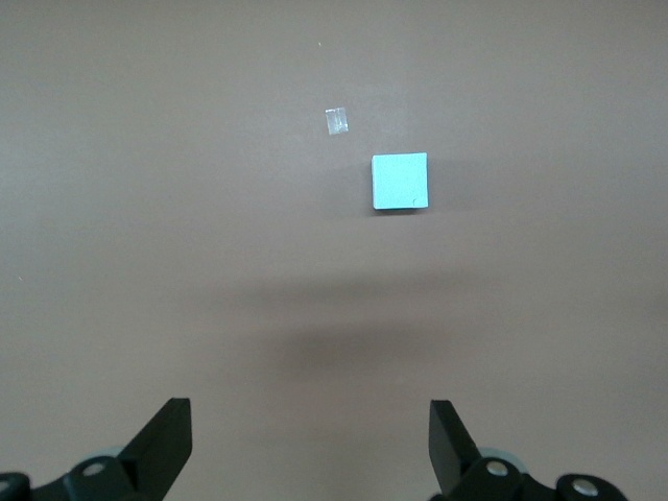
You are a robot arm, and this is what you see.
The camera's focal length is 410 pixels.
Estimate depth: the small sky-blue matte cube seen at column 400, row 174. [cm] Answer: approximately 45.5 centimeters
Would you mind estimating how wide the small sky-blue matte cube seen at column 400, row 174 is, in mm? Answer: approximately 60 millimeters
